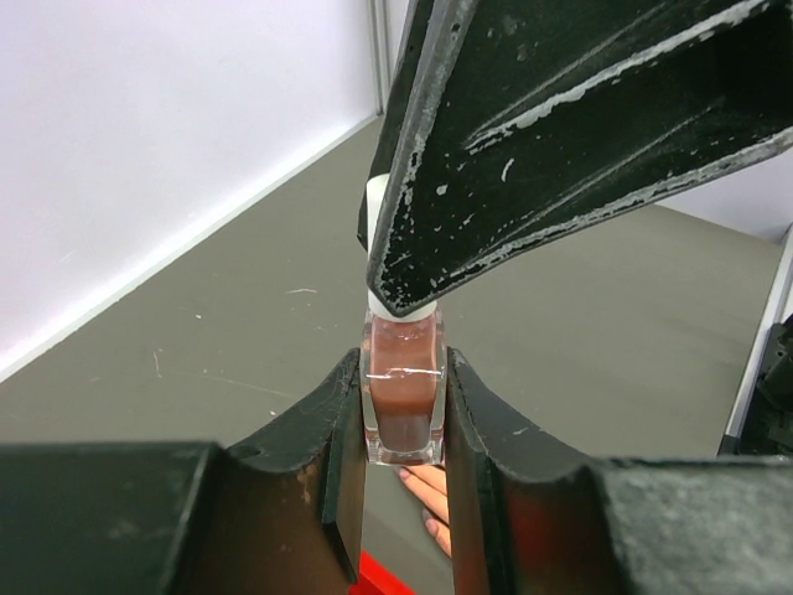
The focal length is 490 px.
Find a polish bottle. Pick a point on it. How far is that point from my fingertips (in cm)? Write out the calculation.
Where the fingertips would meet: at (405, 360), depth ~ 14.9 cm
Polish bottle: at (403, 350), depth ~ 11.4 cm
Forward = object depth - fingertip depth = 11.4 - 14.9 = -3.5 cm
Right of the fingertips ~ -0.1 cm
Down from the fingertips ~ -0.7 cm
Distance = sqrt(forward**2 + right**2 + down**2) = sqrt((-3.5)**2 + (-0.1)**2 + (-0.7)**2) = 3.6 cm
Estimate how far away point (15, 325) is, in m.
0.593
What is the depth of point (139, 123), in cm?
61.7
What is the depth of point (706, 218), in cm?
73.8
